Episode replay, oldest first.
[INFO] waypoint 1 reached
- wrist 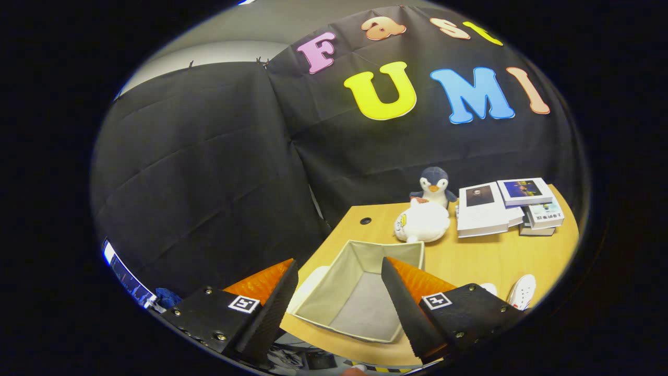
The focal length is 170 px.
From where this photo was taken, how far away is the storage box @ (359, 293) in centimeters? 38.7
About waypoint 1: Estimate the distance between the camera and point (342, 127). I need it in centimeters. 83.6
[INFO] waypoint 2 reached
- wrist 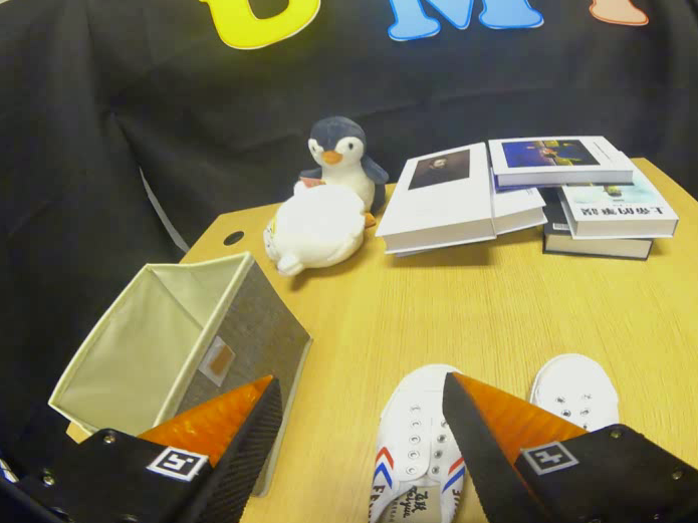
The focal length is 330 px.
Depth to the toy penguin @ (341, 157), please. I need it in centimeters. 53.5
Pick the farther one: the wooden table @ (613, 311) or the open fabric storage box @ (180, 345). open fabric storage box
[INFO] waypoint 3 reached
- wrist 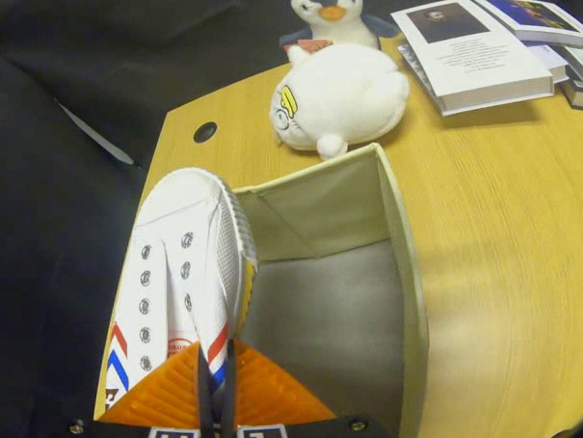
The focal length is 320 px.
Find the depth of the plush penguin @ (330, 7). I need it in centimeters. 33.3
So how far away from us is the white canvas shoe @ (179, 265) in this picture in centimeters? 14.9
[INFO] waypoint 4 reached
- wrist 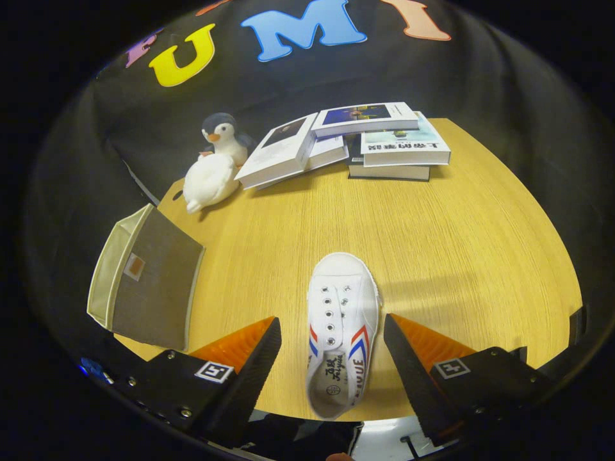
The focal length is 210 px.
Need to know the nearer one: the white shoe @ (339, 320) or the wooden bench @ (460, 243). white shoe
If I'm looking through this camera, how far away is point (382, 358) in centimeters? 20.0
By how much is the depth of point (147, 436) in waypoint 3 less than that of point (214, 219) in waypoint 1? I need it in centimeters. 55.6
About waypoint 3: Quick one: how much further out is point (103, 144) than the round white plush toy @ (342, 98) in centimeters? 52.0
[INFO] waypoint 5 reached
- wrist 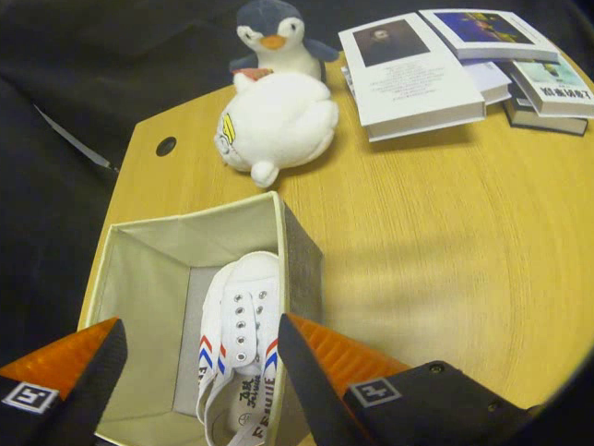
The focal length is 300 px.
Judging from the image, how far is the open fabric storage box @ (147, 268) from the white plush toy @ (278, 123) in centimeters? 26.4
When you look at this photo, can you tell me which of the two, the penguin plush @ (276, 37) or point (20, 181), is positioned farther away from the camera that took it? point (20, 181)
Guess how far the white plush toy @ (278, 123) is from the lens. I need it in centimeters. 37.4
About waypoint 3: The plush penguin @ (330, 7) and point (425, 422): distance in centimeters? 56.1
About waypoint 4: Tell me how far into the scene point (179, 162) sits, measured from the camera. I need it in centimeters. 82.1
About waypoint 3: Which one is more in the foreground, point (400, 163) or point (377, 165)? point (377, 165)
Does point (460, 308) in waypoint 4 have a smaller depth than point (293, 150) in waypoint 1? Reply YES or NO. YES
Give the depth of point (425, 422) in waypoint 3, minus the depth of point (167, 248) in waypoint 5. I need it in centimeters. -9.4
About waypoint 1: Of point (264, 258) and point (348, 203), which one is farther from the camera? point (348, 203)
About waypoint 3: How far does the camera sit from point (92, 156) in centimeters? 78.0
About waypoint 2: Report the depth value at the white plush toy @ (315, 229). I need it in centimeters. 49.0
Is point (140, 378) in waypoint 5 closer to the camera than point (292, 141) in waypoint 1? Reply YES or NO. YES
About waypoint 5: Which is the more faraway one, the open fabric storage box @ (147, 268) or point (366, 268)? point (366, 268)
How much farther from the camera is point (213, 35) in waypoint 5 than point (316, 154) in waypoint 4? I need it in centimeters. 13.7
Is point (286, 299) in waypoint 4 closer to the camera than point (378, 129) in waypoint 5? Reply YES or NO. YES
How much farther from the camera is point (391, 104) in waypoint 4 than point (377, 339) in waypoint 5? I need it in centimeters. 12.1
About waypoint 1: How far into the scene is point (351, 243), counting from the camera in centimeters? 40.2
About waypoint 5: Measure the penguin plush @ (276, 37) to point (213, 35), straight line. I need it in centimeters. 31.4
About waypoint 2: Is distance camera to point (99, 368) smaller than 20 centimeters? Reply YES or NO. NO
